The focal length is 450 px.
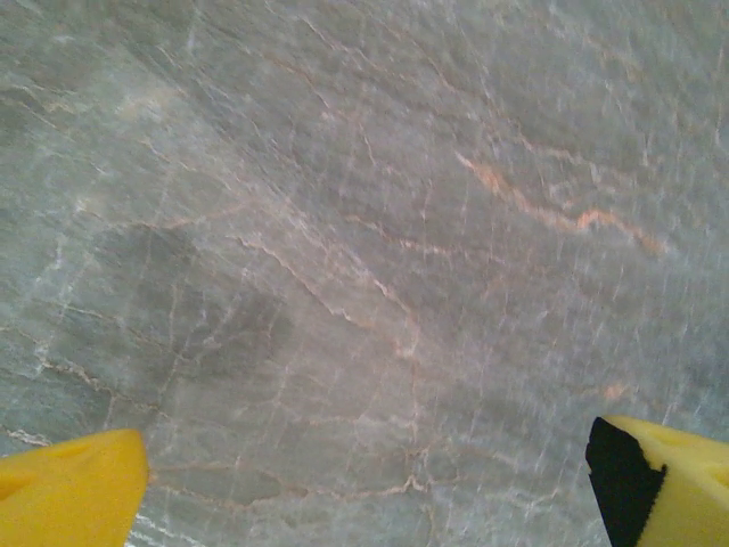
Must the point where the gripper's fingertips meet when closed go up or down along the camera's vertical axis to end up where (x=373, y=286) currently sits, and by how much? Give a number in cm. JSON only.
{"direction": "up", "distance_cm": 2.9}

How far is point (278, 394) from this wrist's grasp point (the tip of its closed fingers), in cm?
11.0

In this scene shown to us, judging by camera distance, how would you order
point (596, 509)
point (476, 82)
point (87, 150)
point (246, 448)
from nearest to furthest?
point (87, 150) < point (246, 448) < point (476, 82) < point (596, 509)

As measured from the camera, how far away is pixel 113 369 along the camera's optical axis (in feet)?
0.553

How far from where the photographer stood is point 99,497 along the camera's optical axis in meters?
0.080

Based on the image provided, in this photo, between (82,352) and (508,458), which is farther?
(508,458)

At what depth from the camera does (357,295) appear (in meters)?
0.209

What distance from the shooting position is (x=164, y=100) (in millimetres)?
171

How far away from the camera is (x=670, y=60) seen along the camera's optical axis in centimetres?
29.2

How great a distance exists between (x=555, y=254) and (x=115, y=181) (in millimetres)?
225

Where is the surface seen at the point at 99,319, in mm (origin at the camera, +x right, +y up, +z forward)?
(-97, -17, 166)

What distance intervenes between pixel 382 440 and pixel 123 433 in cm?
15.2

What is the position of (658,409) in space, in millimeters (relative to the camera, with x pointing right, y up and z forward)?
(206, -93, 305)

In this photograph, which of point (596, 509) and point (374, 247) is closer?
point (374, 247)

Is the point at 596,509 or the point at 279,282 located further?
the point at 596,509

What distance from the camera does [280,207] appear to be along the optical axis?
0.192 metres

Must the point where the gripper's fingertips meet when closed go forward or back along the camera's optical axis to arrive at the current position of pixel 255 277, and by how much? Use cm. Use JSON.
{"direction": "forward", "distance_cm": 9.5}

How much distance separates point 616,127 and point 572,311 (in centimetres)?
11.8

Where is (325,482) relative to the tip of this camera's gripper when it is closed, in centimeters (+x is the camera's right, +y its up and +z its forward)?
(-1.7, -6.2, 11.3)

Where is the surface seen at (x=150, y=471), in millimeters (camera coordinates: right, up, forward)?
(-82, -78, 176)

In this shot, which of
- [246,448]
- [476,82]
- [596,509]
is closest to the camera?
[246,448]

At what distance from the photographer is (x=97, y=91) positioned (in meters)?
0.162

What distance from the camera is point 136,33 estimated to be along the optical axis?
0.546 ft

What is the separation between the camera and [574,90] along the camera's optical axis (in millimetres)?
259

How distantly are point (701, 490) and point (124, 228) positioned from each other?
0.588ft

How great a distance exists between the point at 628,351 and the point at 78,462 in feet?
1.013

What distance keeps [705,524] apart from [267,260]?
16.1cm
